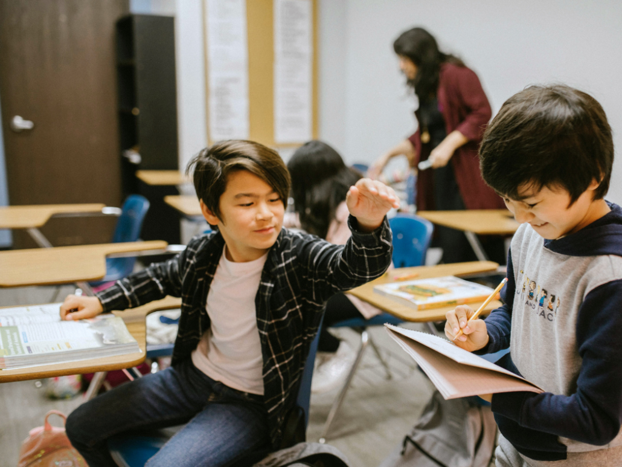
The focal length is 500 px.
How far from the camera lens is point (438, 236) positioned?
10.3 ft

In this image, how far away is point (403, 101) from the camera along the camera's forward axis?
4.40 meters

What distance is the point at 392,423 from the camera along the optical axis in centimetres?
218

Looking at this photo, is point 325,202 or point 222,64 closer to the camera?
point 325,202

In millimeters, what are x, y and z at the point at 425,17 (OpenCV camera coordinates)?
(922, -1736, 4043)

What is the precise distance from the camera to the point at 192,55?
478 centimetres

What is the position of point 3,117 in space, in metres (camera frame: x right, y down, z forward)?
(-2.94, -1.11, 4.81)

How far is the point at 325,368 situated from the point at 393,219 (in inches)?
29.3

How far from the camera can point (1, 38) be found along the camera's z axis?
469 cm

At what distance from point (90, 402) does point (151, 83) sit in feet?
12.9

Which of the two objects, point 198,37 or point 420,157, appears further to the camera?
point 198,37

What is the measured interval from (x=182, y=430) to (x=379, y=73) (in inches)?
169

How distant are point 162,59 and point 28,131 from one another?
1.53m

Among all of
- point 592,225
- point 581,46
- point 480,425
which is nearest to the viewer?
point 592,225

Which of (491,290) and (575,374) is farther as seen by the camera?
(491,290)

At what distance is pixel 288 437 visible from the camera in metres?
1.18

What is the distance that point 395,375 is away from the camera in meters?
2.62

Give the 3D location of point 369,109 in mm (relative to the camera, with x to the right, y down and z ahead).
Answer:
(590, -1248, 5035)

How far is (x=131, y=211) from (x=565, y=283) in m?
2.66

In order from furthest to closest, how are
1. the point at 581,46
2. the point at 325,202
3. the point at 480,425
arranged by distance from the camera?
1. the point at 581,46
2. the point at 325,202
3. the point at 480,425

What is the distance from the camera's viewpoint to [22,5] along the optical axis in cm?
472

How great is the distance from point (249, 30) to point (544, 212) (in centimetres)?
472

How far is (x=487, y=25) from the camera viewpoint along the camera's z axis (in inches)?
136
